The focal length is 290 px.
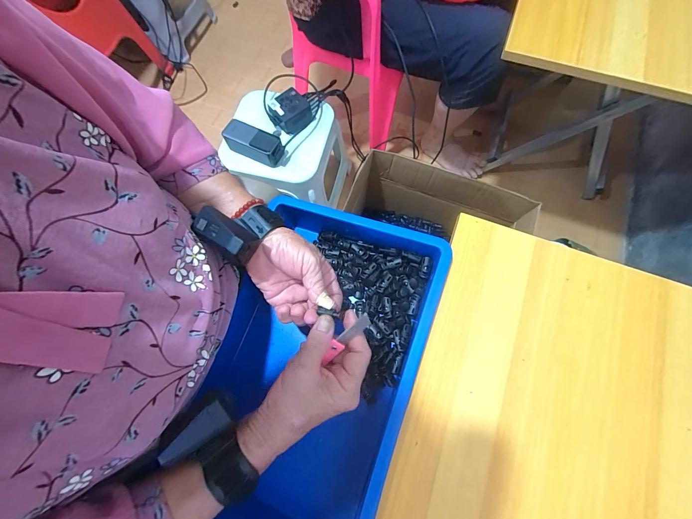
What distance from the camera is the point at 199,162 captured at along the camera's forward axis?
325mm

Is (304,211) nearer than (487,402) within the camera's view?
No

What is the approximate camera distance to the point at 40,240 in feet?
0.57

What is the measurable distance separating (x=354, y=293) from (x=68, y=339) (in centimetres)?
28.3

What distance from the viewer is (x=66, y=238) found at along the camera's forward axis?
187mm

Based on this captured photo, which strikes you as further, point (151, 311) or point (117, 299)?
point (151, 311)

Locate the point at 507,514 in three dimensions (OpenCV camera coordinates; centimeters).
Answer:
(15.4, 24.3, 27.8)

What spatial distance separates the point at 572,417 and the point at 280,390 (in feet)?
0.99

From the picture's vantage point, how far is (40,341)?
17.8 centimetres

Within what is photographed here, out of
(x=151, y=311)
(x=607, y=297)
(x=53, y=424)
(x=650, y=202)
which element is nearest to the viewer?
(x=53, y=424)

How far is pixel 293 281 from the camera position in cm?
35.5

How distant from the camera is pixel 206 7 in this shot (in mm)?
1228

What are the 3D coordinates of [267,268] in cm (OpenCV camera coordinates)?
(-8.8, 1.0, 33.0)

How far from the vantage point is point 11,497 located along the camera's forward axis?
7.09 inches

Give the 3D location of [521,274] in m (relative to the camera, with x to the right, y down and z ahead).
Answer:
(0.210, 0.018, 0.350)

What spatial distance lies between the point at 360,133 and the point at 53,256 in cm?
99.9

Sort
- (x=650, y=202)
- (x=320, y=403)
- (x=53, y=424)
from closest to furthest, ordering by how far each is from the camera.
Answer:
(x=53, y=424) → (x=320, y=403) → (x=650, y=202)

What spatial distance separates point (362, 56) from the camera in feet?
2.26

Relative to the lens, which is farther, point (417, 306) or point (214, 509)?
point (417, 306)

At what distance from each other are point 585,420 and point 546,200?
864mm

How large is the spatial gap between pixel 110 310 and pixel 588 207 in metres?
1.22

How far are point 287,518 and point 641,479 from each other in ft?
1.20

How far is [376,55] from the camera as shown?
67.9cm
